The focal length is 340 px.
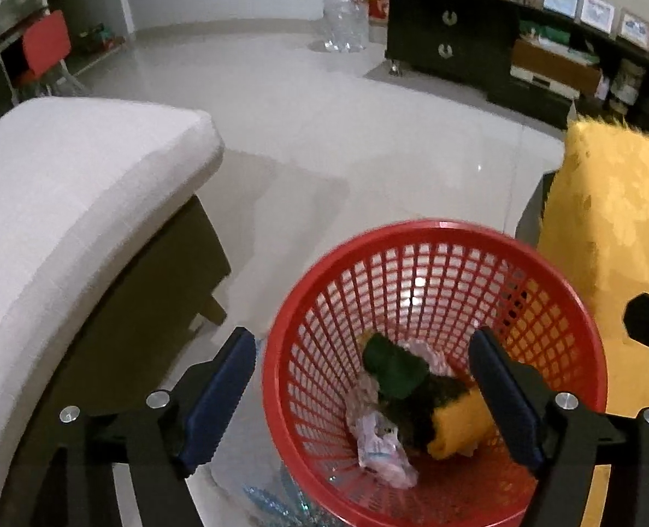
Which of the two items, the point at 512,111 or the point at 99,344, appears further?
the point at 512,111

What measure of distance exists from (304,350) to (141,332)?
0.28 metres

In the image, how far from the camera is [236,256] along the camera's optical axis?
73.3 cm

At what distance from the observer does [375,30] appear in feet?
4.79

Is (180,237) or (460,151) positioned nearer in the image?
(180,237)

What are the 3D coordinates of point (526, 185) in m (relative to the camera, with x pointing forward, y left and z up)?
(0.811, -0.568, 0.218)

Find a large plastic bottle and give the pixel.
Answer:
[344,15]

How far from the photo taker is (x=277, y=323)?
19.3cm

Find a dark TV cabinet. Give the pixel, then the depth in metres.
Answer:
(448, 31), 0.948 metres

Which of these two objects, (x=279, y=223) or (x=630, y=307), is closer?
(x=630, y=307)

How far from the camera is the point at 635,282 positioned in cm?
19.1

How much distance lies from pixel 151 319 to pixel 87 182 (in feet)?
0.64

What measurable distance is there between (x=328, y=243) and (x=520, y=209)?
505mm

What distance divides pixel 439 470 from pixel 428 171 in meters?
0.77

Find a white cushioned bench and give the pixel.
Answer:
(49,234)

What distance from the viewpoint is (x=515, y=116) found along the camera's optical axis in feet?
3.35

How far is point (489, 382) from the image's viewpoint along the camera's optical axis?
90 mm

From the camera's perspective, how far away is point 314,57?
1.40 m

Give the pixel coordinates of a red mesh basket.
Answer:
(568, 321)

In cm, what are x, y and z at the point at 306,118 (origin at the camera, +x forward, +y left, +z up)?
(105.2, 6.7, 48.0)

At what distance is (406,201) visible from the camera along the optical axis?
793mm
